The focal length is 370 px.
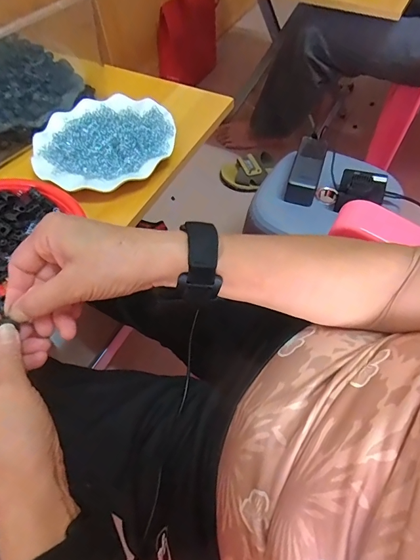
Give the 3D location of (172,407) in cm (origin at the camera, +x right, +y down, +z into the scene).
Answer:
(-4.3, 14.7, 43.1)

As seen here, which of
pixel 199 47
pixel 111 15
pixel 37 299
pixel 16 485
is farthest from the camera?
pixel 199 47

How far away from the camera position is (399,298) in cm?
29.3

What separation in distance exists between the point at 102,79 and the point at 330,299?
0.523 m

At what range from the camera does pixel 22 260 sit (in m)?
0.279

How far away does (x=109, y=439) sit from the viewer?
1.288 ft

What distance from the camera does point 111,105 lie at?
0.539m

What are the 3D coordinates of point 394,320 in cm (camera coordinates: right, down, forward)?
(14.9, 3.3, 30.4)

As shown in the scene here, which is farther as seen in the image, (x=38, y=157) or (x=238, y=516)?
(x=38, y=157)

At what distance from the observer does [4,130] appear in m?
0.505

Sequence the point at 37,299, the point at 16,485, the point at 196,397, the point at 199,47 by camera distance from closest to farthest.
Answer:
1. the point at 16,485
2. the point at 37,299
3. the point at 196,397
4. the point at 199,47

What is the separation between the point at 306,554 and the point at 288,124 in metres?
1.129

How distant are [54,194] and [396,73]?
2.710 feet

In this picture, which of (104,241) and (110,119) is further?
(110,119)

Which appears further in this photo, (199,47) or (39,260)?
(199,47)

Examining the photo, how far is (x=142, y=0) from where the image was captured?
1.152m

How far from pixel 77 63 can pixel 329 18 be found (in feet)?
1.744

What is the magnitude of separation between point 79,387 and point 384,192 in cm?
60.4

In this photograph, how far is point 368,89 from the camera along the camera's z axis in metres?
1.357

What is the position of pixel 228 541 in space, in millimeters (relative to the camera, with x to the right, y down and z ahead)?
(14, 209, 299)

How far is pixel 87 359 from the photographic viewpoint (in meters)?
0.894

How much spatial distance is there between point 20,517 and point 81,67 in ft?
2.024

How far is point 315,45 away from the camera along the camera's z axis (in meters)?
0.808
